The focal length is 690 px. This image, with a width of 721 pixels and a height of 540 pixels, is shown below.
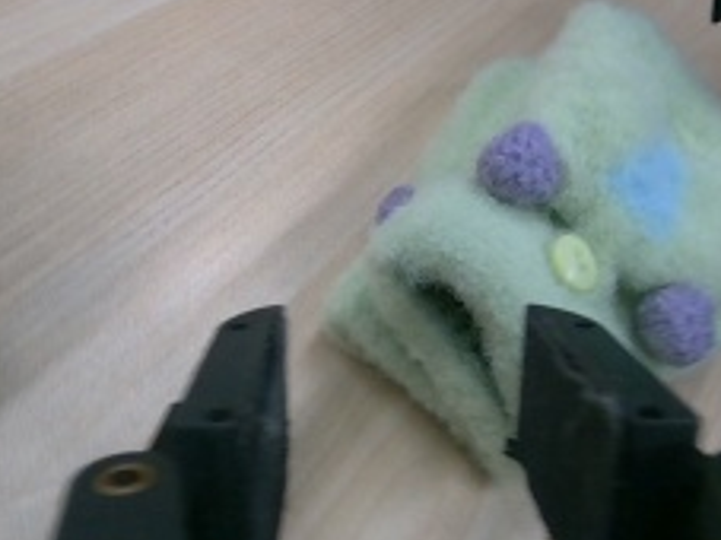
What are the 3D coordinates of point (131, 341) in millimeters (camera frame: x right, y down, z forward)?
(-45, 14, 135)

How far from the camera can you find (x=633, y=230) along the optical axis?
14.2 cm

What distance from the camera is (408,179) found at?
0.609ft

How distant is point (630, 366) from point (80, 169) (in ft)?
0.395

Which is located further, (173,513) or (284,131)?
(284,131)

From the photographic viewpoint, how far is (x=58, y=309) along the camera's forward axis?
13.3cm

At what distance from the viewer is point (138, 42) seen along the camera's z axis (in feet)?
0.575

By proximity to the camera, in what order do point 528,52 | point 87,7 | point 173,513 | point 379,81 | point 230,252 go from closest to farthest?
point 173,513 < point 230,252 < point 87,7 < point 379,81 < point 528,52

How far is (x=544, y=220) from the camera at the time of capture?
5.57 inches

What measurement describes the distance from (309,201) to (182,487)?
0.352 ft

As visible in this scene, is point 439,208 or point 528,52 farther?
point 528,52

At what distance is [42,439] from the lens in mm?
120

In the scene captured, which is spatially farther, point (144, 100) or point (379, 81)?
point (379, 81)

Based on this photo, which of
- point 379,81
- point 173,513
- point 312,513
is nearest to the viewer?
point 173,513

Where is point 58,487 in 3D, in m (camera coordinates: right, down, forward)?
(-0.052, 0.038, 0.117)

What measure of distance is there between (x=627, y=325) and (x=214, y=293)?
0.288 feet

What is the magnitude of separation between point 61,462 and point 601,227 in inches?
4.46

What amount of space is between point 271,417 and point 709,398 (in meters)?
0.146

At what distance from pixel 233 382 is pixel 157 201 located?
8.3cm

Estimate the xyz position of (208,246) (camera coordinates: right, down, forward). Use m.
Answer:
(-0.034, -0.005, 0.153)

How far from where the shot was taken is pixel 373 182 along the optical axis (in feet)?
0.593

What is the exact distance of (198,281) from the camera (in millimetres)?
147

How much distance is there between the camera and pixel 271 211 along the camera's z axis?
0.538ft
